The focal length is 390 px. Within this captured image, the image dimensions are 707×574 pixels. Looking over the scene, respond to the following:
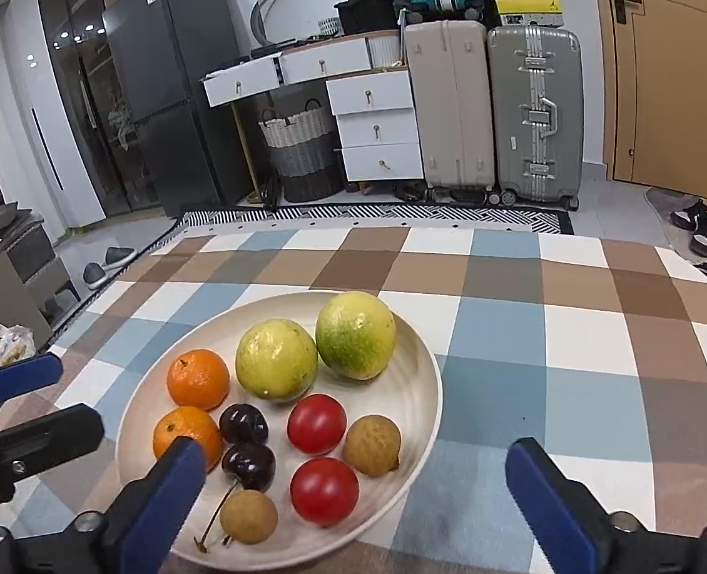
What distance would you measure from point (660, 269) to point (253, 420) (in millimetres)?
400

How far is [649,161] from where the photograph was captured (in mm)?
1673

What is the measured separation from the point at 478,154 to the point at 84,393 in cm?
166.5

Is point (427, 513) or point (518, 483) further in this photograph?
point (427, 513)

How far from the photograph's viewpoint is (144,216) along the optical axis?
2691mm

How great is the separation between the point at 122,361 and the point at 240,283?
0.506 feet

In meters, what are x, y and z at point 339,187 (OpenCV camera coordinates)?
(-0.078, -0.558, 2.096)

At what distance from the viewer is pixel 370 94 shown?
1.564 m

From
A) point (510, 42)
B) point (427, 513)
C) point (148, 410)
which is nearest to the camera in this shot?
point (427, 513)

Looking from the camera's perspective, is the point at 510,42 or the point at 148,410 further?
the point at 510,42

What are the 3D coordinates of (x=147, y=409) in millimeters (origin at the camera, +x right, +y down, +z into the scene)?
(-152, 85, 242)

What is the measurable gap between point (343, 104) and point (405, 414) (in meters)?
1.680

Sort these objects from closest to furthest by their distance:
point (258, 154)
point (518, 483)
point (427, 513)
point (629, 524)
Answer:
1. point (629, 524)
2. point (518, 483)
3. point (427, 513)
4. point (258, 154)

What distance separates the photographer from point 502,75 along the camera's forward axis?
1.306 m

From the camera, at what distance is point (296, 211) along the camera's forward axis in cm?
200.0

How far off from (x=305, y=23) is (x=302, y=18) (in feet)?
0.124

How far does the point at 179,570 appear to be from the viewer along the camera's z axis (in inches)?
6.16

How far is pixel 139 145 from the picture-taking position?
2.143 meters

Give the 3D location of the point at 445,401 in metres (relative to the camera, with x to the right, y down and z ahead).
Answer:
(0.059, 0.072, 0.233)

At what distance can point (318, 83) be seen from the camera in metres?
1.907

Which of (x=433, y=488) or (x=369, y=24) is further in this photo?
(x=369, y=24)

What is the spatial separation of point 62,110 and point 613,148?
396.2 centimetres

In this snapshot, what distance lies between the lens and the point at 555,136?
1.366 meters
